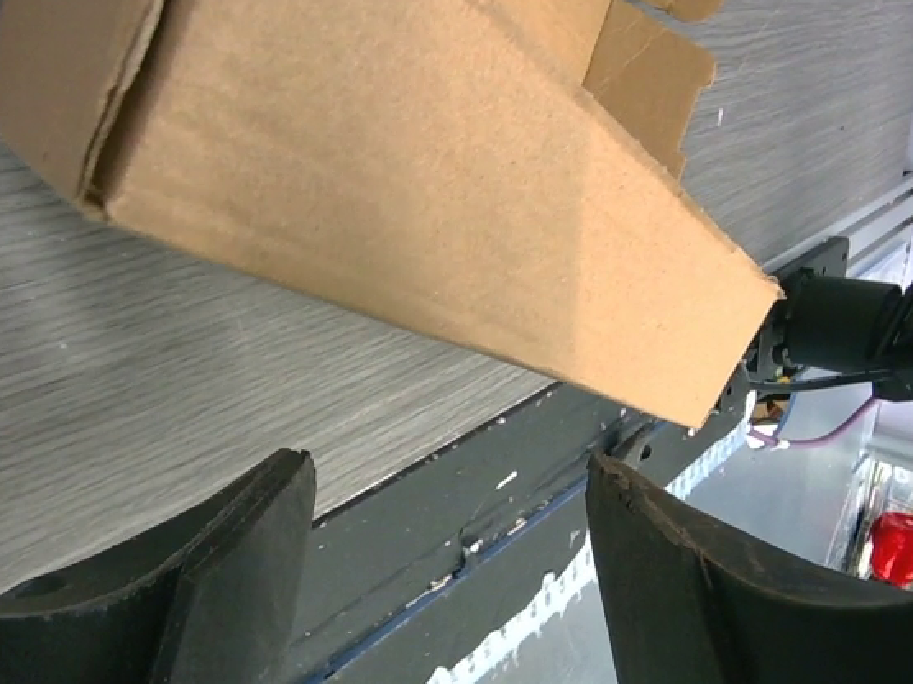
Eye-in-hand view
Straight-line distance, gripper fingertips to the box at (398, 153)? Approximately 0.076 metres.
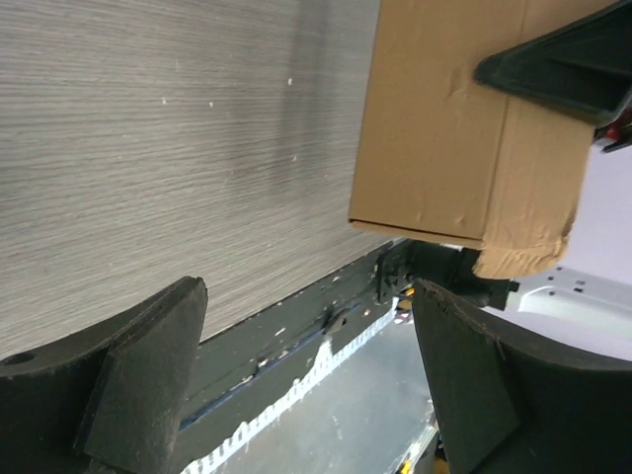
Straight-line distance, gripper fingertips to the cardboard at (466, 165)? Approximately 0.144 metres.
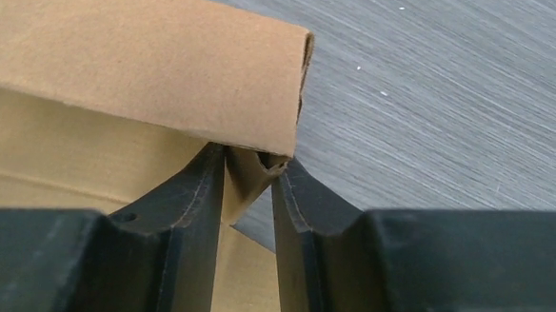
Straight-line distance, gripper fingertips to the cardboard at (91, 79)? Approximately 0.069 metres.
